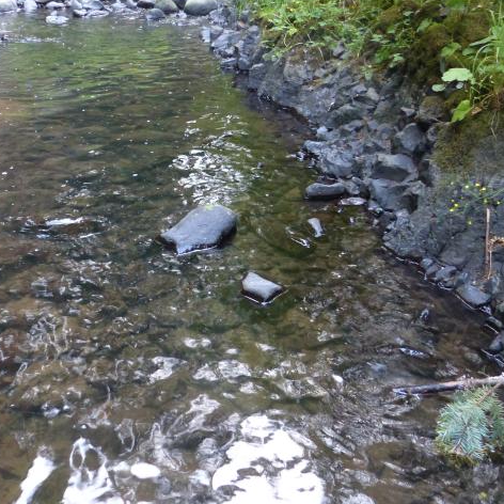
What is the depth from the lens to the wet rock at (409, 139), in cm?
290.2
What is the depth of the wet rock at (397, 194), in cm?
283.0
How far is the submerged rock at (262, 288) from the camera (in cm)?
224.0
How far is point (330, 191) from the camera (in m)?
3.027
